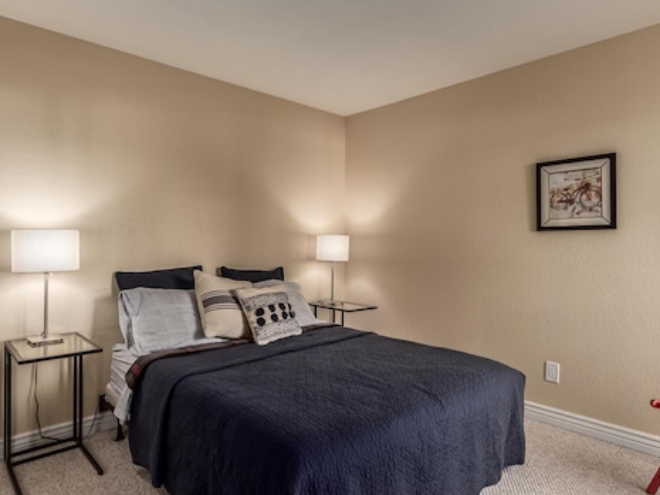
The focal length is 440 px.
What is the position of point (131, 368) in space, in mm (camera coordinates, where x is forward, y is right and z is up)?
(2320, -1046, -632)

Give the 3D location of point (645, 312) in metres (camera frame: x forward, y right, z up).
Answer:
(2.63, 1.86, -0.38)

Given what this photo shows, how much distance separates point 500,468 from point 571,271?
1401mm

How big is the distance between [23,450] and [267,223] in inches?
86.7

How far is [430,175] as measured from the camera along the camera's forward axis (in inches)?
146

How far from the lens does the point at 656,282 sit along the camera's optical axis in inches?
102

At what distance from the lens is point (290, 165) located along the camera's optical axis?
3919mm

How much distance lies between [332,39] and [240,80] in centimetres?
99

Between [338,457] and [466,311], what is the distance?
2.26m

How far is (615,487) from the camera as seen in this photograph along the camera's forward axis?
2263mm

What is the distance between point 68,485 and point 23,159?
1.79 m

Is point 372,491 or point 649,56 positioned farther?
point 649,56

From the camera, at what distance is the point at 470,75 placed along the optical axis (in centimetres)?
333

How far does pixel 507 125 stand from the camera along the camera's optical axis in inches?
126

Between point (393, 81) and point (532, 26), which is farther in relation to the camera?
point (393, 81)

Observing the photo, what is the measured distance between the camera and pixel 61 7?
236 cm

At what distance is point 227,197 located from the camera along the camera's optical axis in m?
3.47

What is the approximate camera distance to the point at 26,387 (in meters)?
2.57

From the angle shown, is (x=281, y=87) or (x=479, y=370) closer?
(x=479, y=370)

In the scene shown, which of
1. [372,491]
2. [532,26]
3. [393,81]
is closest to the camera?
[372,491]

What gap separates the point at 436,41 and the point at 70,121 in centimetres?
234

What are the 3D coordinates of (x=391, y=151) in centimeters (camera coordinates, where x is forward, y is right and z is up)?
(401, 55, 88)

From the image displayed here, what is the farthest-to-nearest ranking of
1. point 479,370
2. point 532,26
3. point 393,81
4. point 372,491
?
point 393,81, point 532,26, point 479,370, point 372,491
